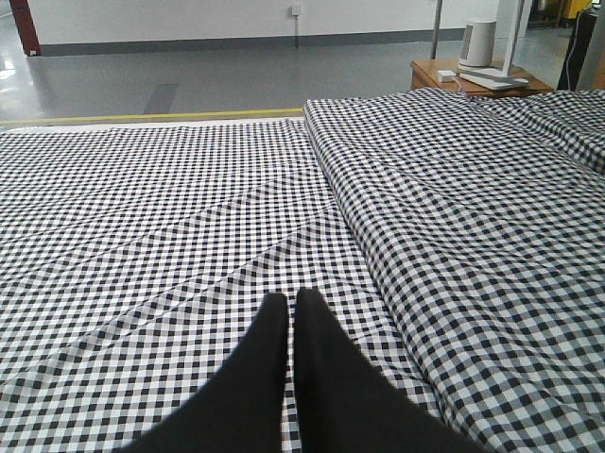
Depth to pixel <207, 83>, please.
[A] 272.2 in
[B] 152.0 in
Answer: [B]
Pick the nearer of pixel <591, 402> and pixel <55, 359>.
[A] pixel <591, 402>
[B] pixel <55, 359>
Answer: [A]
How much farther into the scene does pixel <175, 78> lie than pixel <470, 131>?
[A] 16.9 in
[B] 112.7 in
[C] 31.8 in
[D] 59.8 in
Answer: [B]
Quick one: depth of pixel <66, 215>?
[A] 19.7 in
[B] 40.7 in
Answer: [B]
